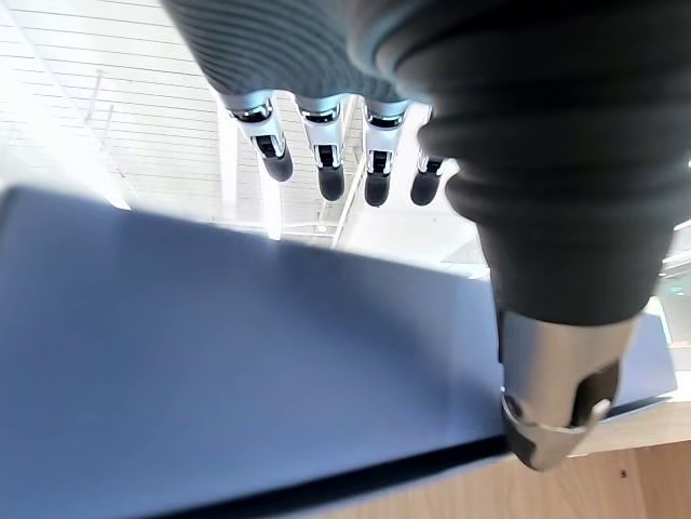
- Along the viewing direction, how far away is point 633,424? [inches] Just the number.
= 6.4
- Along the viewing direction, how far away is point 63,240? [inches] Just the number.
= 2.5
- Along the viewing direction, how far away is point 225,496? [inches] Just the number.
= 2.8
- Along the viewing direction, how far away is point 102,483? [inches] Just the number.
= 2.4
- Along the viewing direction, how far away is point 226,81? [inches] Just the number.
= 3.2
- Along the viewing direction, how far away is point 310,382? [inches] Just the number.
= 3.3
